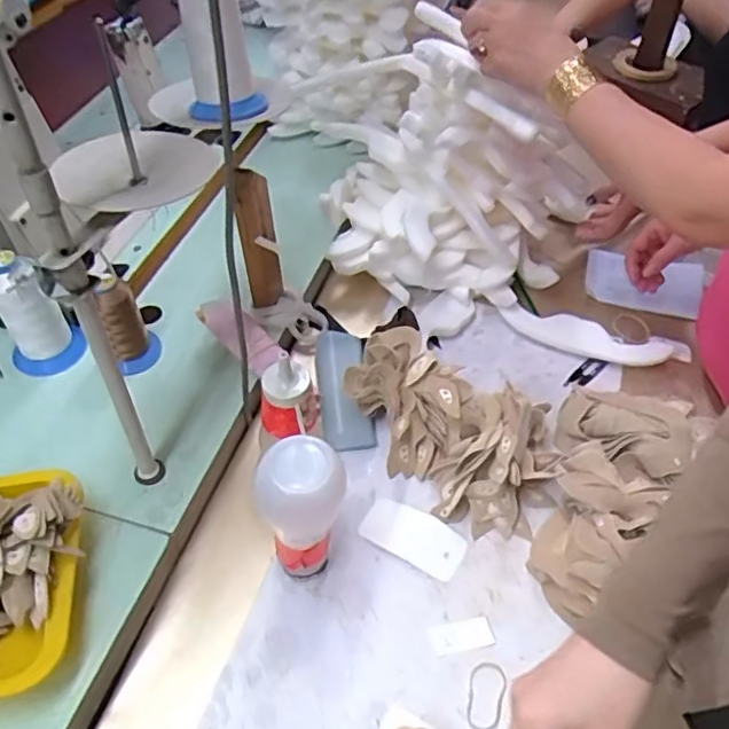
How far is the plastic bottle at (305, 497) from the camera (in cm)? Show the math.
Opposite edges: (321, 438), (286, 572)
Real span ≈ 11.7 cm
Span in the image = √((321 - 286)² + (572 - 438)²) = 138 px
Focal length ≈ 670 px
Distance = focal length · real span / span in the image = 670 · 11.7 / 138 = 56.8 cm
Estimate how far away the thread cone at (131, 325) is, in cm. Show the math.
Opposite edges: (106, 273), (144, 372)
Real span ≈ 11.8 cm
Span in the image = √((144 - 106)² + (372 - 273)²) = 106 px
Distance = focal length · real span / span in the image = 670 · 11.8 / 106 = 74.6 cm
